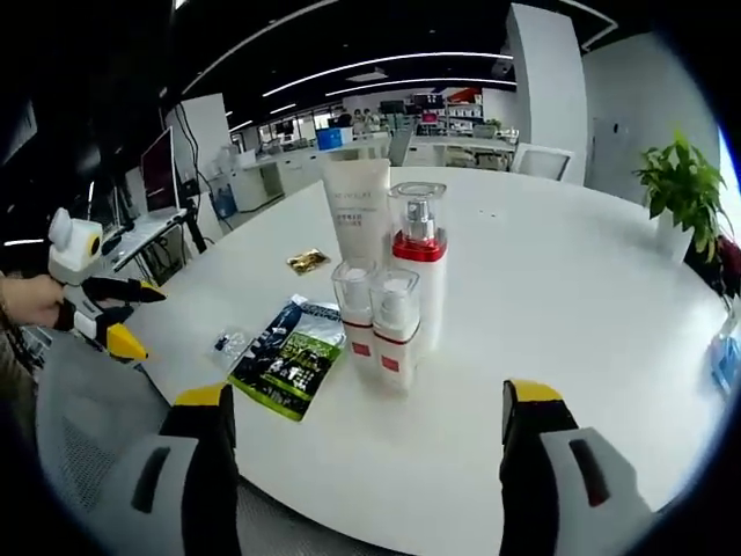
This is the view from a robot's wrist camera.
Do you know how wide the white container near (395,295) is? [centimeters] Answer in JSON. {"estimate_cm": 3}
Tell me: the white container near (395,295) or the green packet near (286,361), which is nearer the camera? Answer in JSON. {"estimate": "white container"}
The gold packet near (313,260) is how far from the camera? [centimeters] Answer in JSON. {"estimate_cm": 43}
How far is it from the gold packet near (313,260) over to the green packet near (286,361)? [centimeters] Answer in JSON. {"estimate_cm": 22}
